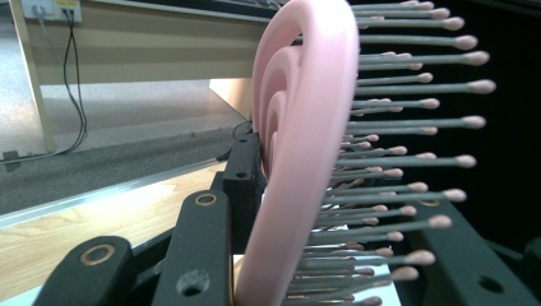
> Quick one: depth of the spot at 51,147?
~131.2 cm
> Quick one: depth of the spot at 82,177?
~123.3 cm
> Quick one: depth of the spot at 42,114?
~124.7 cm
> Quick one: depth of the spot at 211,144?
~164.8 cm
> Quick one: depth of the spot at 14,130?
~139.1 cm
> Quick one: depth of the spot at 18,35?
~103.9 cm
